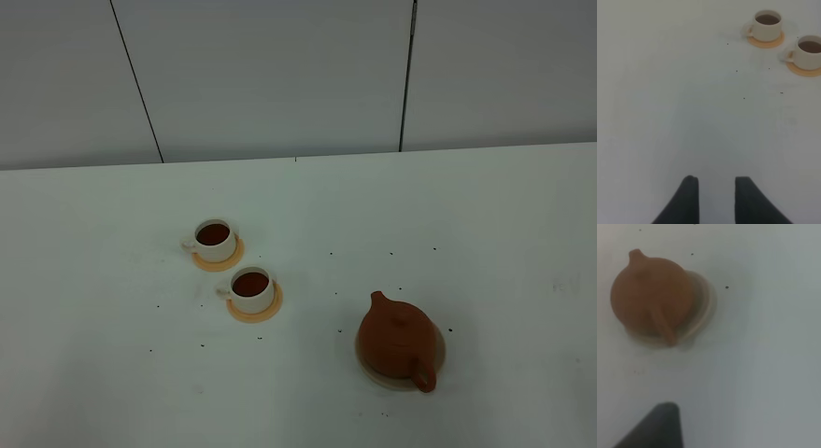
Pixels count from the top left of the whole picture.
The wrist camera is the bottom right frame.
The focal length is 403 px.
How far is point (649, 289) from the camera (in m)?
0.424
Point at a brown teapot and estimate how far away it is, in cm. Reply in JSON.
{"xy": [649, 294], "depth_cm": 42.3}
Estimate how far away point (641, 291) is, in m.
0.425
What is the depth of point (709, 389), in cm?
40.9
